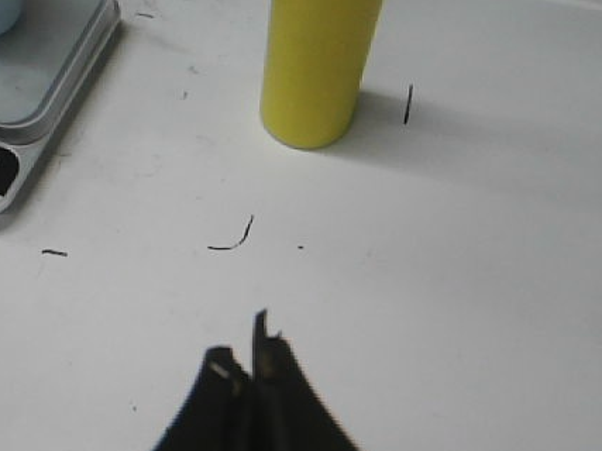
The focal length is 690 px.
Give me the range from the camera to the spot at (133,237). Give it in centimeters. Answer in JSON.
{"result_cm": 41.5}
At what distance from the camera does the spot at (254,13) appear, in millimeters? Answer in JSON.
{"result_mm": 533}
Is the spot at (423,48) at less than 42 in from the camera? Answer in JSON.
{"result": true}
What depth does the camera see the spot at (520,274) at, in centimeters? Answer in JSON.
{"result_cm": 43.3}
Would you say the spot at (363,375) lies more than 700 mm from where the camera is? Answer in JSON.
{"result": false}
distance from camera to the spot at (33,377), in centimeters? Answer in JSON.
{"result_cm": 36.2}
